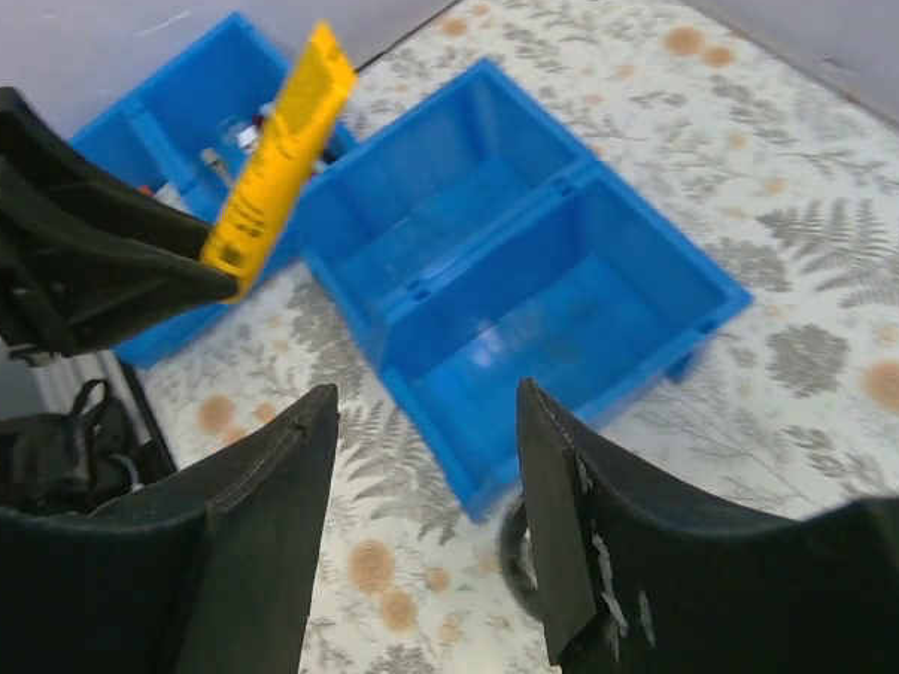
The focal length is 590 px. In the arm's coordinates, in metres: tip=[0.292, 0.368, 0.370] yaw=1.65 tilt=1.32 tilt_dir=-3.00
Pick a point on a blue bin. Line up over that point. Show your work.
Blue bin: at (482, 252)
Going straight down, the gripper lands at: (544, 533)
Gap right in the picture ~ -0.021 m
Gap up in the picture ~ 0.187 m
Picture right, in the arm's axes = (cos(yaw), sin(yaw)) = (cos(1.65), sin(1.65)) = (-0.079, 0.997)
Picture up, in the arm's axes = (-sin(yaw), cos(yaw)) = (-0.997, -0.079)
Move = gap right * picture right + gap up * picture up = -0.021 * (-0.079, 0.997) + 0.187 * (-0.997, -0.079) = (-0.185, -0.036) m
Target = tip + move = (0.292, 0.368) + (-0.185, -0.036) = (0.107, 0.332) m
Distance to move = sqrt((-0.185)**2 + (-0.036)**2) = 0.188 m
Lined up to begin with (within 0.02 m)? 0.188 >= 0.02, so no
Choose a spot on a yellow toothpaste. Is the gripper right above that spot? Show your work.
Yellow toothpaste: at (313, 96)
Going straight down, the gripper lands at: (544, 533)
Gap right in the picture ~ -0.054 m
Gap up in the picture ~ 0.141 m
Picture right, in the arm's axes = (cos(yaw), sin(yaw)) = (cos(1.65), sin(1.65)) = (-0.079, 0.997)
Picture up, in the arm's axes = (-sin(yaw), cos(yaw)) = (-0.997, -0.079)
Move = gap right * picture right + gap up * picture up = -0.054 * (-0.079, 0.997) + 0.141 * (-0.997, -0.079) = (-0.136, -0.065) m
Target = tip + move = (0.292, 0.368) + (-0.136, -0.065) = (0.156, 0.303) m
Distance to move = sqrt((-0.136)**2 + (-0.065)**2) = 0.151 m
Lined up (within 0.02 m)? 0.151 >= 0.02, so no
